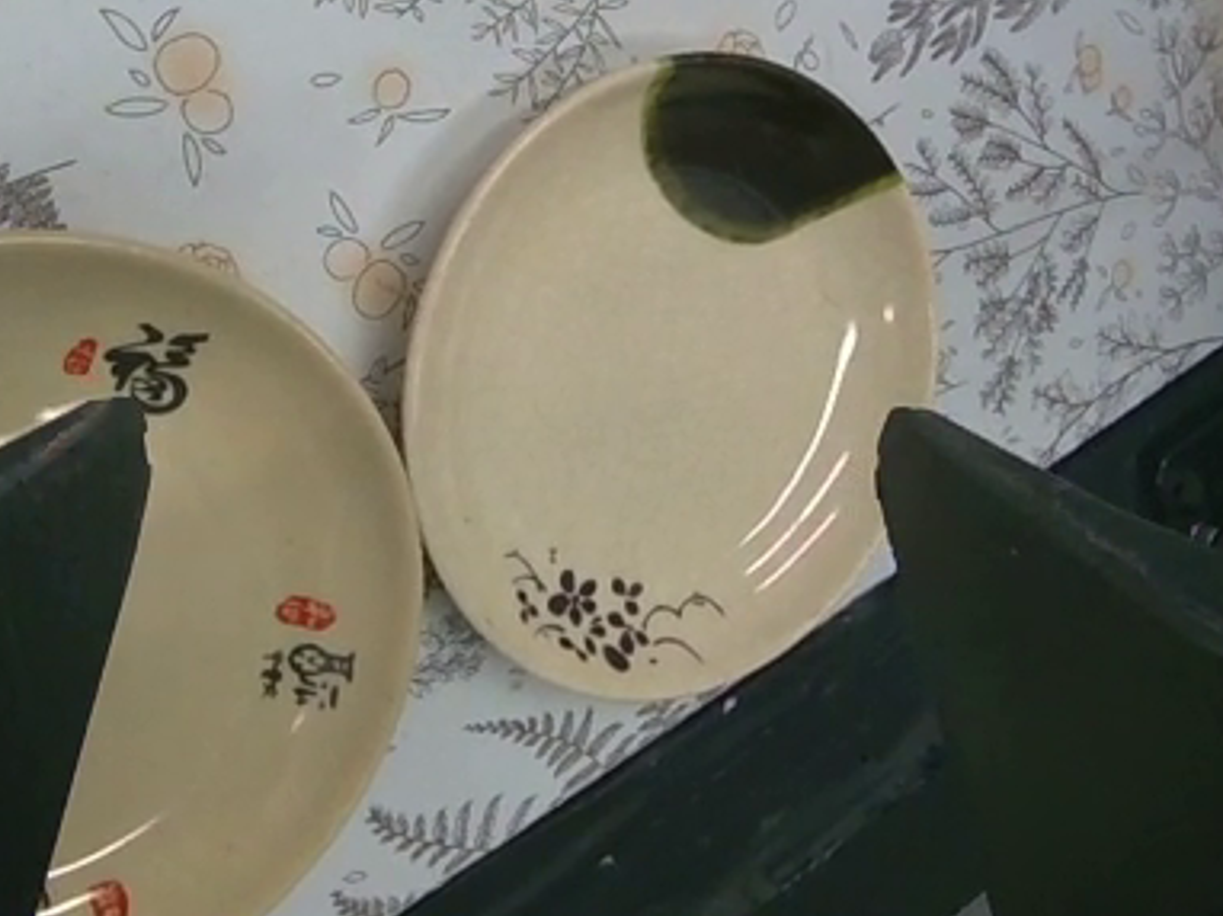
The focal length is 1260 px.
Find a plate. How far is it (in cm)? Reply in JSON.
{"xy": [670, 334], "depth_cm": 30.3}
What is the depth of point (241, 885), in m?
0.253
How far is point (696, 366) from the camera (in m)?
0.307
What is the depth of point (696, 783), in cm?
33.2
